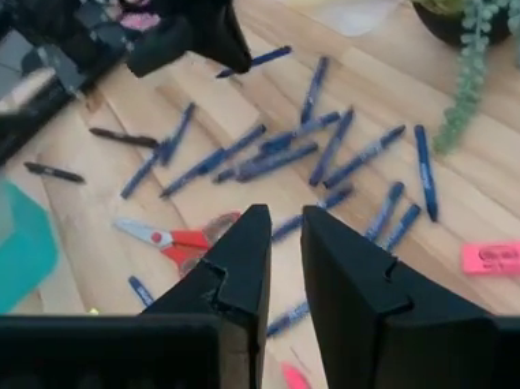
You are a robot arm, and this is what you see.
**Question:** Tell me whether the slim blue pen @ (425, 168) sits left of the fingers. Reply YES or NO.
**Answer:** NO

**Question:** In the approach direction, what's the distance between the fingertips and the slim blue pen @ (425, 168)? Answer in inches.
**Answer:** 9.1

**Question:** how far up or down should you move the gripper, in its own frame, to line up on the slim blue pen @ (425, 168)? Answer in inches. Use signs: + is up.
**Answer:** -3.4

